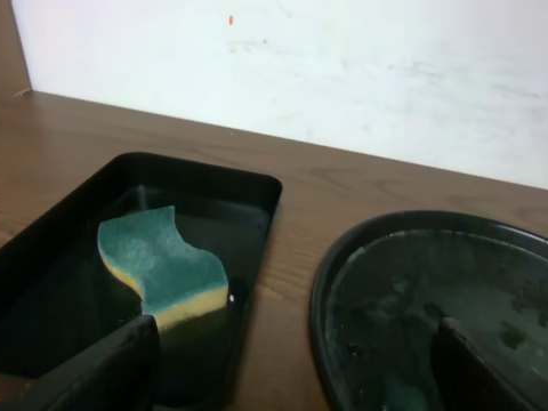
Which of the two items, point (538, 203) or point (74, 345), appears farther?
point (538, 203)

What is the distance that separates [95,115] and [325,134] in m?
0.368

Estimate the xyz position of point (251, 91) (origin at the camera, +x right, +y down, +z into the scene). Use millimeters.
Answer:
(-34, -178, 586)

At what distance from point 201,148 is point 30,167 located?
0.209 m

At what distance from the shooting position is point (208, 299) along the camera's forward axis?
28.6 centimetres

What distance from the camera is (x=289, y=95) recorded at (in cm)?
57.5

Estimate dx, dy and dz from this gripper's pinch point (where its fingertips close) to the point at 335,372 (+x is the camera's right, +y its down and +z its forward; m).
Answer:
(0.038, 0.083, 0.161)

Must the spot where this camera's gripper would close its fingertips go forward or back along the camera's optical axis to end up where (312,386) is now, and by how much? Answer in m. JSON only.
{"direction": "forward", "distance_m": 0.159}

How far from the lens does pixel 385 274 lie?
35.1 cm

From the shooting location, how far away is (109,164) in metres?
0.397

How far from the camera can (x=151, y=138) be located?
55.7 centimetres

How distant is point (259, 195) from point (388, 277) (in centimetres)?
16.4

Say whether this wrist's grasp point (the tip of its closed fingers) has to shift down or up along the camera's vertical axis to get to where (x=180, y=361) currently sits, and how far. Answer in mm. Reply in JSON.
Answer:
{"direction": "down", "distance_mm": 73}

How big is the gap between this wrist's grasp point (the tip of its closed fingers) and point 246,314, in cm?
18.0

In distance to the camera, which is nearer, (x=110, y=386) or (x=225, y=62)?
(x=110, y=386)

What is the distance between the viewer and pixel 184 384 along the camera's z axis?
0.802 ft

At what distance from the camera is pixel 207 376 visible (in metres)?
0.251

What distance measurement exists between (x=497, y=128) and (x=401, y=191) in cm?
18.8

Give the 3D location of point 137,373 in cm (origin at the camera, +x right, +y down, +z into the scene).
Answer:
(-3.1, 3.8, 8.6)

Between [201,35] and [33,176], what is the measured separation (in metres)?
0.301

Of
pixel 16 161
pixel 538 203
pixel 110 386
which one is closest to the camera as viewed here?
pixel 110 386

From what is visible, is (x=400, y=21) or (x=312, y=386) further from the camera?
(x=400, y=21)

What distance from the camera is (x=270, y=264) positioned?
1.164 ft

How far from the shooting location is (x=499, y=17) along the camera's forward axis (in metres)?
0.463

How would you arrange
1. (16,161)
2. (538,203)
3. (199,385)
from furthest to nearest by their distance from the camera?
(538,203) → (16,161) → (199,385)

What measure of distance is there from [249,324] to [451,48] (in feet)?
1.488

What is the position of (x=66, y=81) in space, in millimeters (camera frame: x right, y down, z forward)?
(-348, -209, 644)
